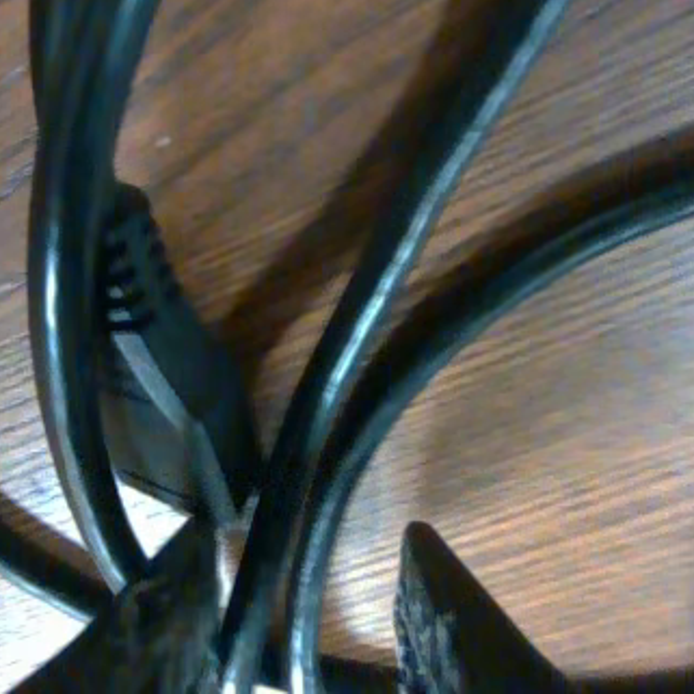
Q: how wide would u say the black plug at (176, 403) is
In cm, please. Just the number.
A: 1.4
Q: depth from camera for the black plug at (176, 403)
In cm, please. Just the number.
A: 7.8
